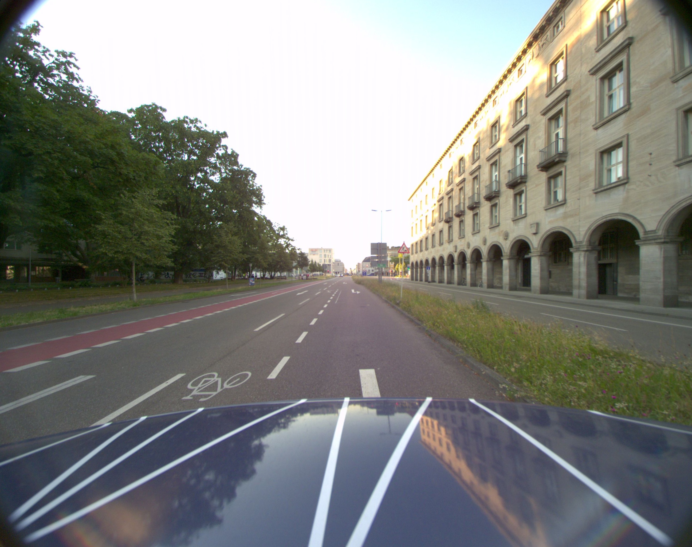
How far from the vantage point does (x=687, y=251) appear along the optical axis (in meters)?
13.1

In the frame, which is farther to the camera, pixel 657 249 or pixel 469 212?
pixel 469 212

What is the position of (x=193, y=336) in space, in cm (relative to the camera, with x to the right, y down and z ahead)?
(-440, 172, 693)

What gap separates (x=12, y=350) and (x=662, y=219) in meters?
24.0

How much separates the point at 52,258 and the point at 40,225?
1985 inches

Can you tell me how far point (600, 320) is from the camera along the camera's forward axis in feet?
31.3

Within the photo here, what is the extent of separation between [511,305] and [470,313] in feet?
23.5

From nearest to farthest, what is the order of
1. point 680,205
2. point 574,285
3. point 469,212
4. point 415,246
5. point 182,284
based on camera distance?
point 680,205 < point 574,285 < point 182,284 < point 469,212 < point 415,246

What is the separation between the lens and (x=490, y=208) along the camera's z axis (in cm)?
2549

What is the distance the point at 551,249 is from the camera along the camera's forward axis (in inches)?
863

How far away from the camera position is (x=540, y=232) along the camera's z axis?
18.7 metres

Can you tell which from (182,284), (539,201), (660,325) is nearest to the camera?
(660,325)

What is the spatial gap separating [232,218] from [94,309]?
1682 centimetres

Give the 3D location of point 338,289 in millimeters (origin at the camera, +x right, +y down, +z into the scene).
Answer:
(-904, 1366, 25297)

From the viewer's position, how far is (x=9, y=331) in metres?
7.83

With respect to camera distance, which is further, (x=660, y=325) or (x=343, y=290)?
(x=343, y=290)

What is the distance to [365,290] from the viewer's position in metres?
22.1

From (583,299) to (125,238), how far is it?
90.0ft

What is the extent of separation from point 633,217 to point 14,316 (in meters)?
28.8

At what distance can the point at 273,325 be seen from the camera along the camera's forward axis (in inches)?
326

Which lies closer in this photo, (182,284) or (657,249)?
(657,249)

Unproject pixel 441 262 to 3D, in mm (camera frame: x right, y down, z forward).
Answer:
(15736, -2268, 40428)

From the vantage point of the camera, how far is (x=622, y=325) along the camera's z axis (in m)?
8.50
